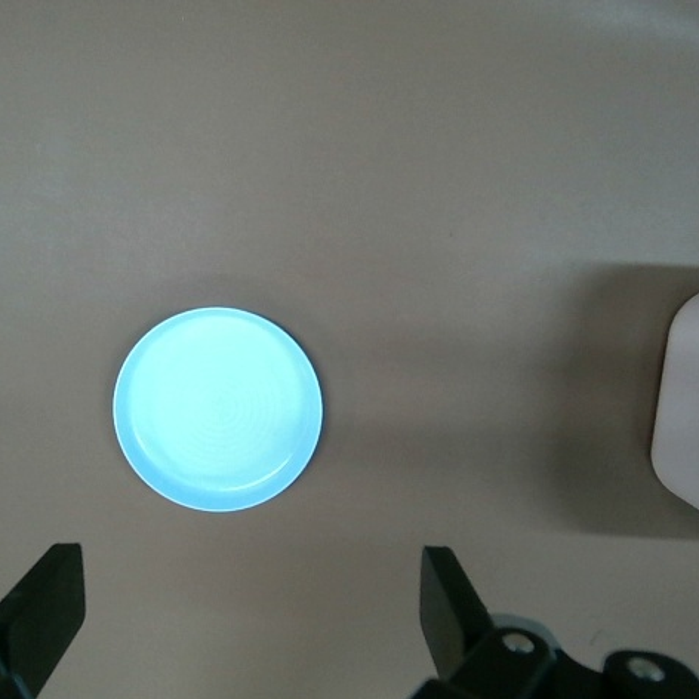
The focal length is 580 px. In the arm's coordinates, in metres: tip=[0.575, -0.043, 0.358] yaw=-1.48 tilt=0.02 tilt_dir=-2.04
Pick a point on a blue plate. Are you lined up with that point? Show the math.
Blue plate: pixel (218, 396)
Spot straight below the gripper: (269, 390)
Error right in the image ~ -0.047 m
Error up in the image ~ -0.005 m
Image right, in the arm's axes = (cos(yaw), sin(yaw)) = (cos(-1.48), sin(-1.48)) = (0.091, -0.996)
Image up, in the arm's axes = (-sin(yaw), cos(yaw)) = (0.996, 0.091)
Move = error right * image right + error up * image up = -0.047 * (0.091, -0.996) + (-0.005) * (0.996, 0.091) = (-0.009, 0.046) m
New position = tip + move = (0.575, -0.043) + (-0.009, 0.046) = (0.566, 0.003) m
Distance to move = sqrt((-0.009)**2 + 0.046**2) = 0.047 m
Lined up (within 0.02 m)? 0.047 >= 0.02, so no
